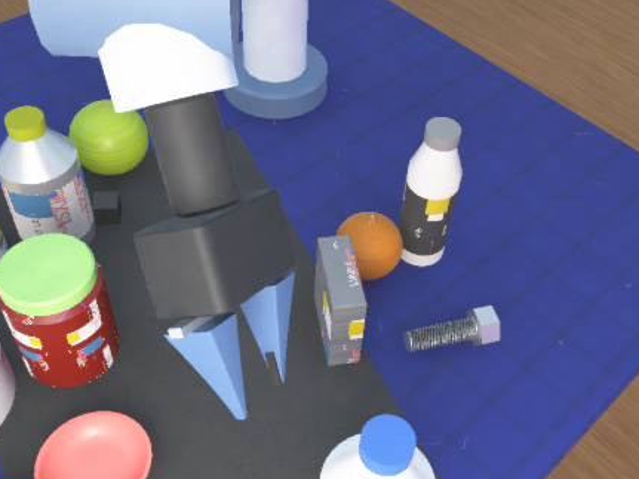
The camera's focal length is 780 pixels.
The jar at 58,309 sits 56.9 cm from the camera.
The distance from the point at 140,11 to the point at 197,150 is 7.9 cm.
Measured from the camera, the farther of the point at 442,183 and the point at 197,150 is the point at 442,183.
Going straight from the jar at 58,309 to the bottle at 430,193 covers 31.2 cm.
The bottle at 430,193 is at a depth of 67.1 cm.
Of the two, the point at 25,445 and the point at 183,116, the one nearest the camera is the point at 183,116.
The camera sees the point at 140,11 at a depth of 40.1 cm.
The camera sees the point at 415,190 at a depth of 67.8 cm.
